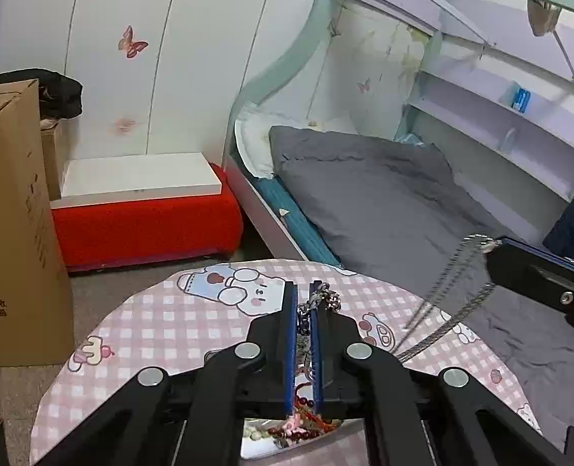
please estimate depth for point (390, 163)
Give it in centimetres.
Roughly 138 centimetres.
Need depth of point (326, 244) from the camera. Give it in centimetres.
Approximately 96 centimetres.
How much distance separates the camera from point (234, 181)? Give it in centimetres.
Roughly 136 centimetres.
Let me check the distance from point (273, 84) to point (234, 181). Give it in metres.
It comes to 0.48 metres.
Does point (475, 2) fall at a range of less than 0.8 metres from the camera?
Nope.
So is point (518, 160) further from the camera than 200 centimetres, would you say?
Nope.
